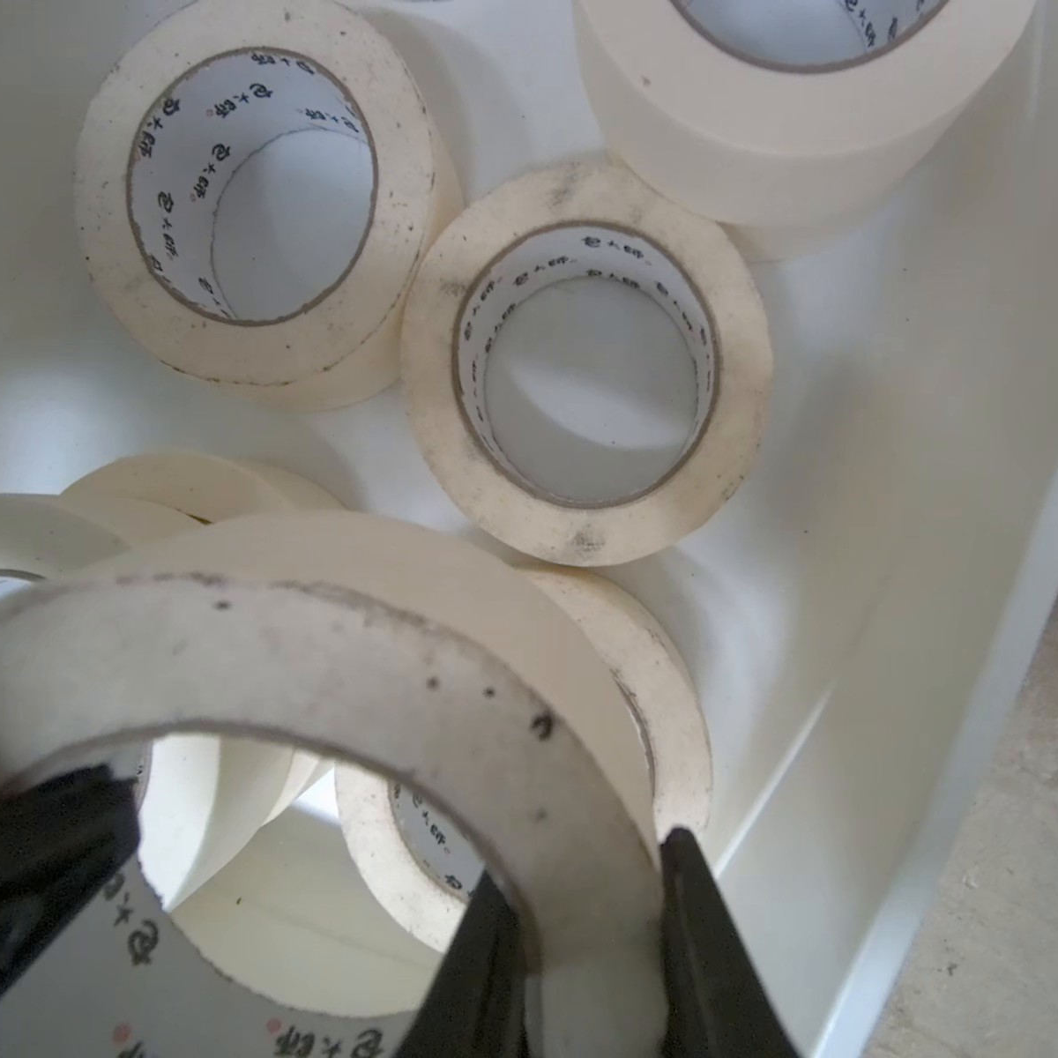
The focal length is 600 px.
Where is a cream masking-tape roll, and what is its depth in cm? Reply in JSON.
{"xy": [774, 126], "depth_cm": 14.1}
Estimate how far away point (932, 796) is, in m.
0.124
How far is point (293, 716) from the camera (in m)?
0.068
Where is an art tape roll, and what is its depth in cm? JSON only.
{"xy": [574, 222], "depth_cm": 17.8}
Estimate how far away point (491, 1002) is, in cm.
6.4
